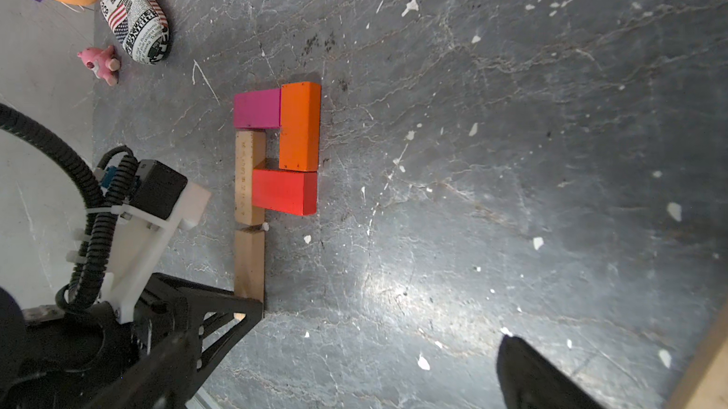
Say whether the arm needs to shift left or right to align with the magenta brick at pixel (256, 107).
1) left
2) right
1) left
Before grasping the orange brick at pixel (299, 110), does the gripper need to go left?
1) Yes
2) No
1) Yes
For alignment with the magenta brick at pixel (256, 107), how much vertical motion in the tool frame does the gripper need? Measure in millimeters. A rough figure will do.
up 17 mm
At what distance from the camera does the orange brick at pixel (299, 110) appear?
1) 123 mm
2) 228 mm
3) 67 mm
2) 228 mm
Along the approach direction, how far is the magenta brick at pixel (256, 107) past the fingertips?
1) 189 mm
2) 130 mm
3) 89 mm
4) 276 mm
1) 189 mm
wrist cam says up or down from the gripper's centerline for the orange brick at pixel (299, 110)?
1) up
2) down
1) up
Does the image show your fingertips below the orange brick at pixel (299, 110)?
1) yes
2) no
1) yes
